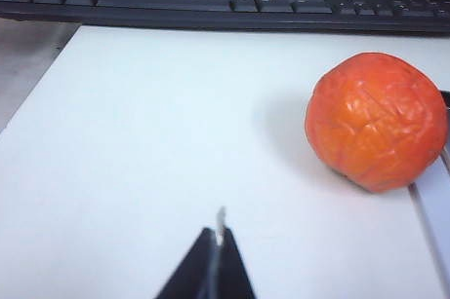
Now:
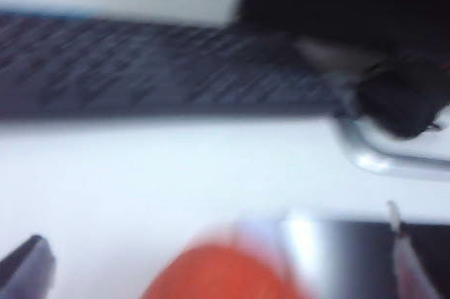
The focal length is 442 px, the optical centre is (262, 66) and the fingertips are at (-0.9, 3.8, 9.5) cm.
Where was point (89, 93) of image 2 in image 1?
[262, 2]
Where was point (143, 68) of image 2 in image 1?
out of view
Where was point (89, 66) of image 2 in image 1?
out of view
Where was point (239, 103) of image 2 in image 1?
[378, 15]
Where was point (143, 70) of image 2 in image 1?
out of view
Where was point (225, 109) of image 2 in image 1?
[365, 19]
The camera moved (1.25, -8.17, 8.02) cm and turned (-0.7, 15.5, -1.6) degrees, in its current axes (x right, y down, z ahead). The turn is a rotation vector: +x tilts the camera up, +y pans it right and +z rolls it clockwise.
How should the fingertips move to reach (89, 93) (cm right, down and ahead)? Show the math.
Match in image 1: (262, 2)
Lens distortion: small
Without the rotation = (262, 2) rotated by (0.7, -15.5, 1.6) degrees = (141, -8)
Parallax in y = -8 − 93 = -101 px
Pixels from centre = -8 − 66 = -74 px
Depth = (focal length × move down − pixels from centre × move ahead) ÷ parallax = (442 × (-8.17) − (-74) × 8.02) ÷ (-101) = (-3611.14 − (-593.48)) ÷ (-101) = -3017.66 ÷ (-101) = 29.9 cm
Right of the camera = (x − centre x) × depth ÷ focal length = (89 − 262) × 29.9 ÷ 442 = -11.7 cm
Down from the camera = (y − centre y) × depth ÷ focal length = (93 − 66) × 29.9 ÷ 442 = 1.8 cm
From the fingertips = (right, down, depth) − fingertips = (-11.7, 1.8, 29.9) − (-0.9, 3.8, 9.5) = (-10.8, -2.0, 20.4) cm
Between the fingers? no
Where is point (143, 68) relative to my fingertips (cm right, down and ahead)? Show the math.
Match in image 1: out of view, so can't triangulate
Depth by eye ≈ 34.9 cm
Right of the camera = (x − centre x) × depth ÷ focal length = (143 − 262) × 34.9 ÷ 442 = -9.4 cm
Down from the camera = (y − centre y) × depth ÷ focal length = (68 − 66) × 34.9 ÷ 442 = 0.2 cm
From the fingertips = (right, down, depth) − fingertips = (-9.4, 0.2, 34.9) − (-0.9, 3.8, 9.5) = (-8.5, -3.6, 25.4) cm
Between the fingers? no
